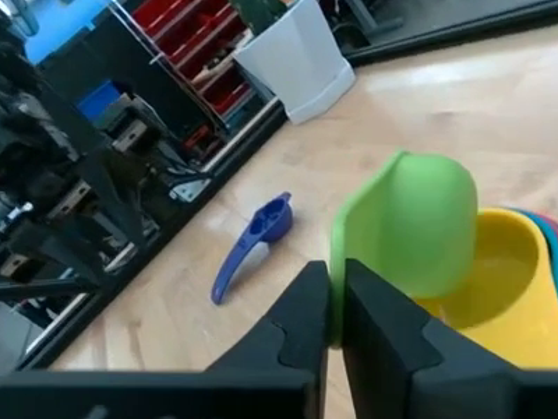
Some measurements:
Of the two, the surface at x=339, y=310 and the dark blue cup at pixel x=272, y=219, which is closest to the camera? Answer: The surface at x=339, y=310.
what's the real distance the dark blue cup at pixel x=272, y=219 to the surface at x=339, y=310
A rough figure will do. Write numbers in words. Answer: Thirty-seven centimetres.
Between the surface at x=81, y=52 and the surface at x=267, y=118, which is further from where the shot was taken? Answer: The surface at x=81, y=52.
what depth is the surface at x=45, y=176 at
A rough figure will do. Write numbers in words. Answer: Thirty-five centimetres.
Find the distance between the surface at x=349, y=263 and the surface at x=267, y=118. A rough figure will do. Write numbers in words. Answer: Sixty-seven centimetres.
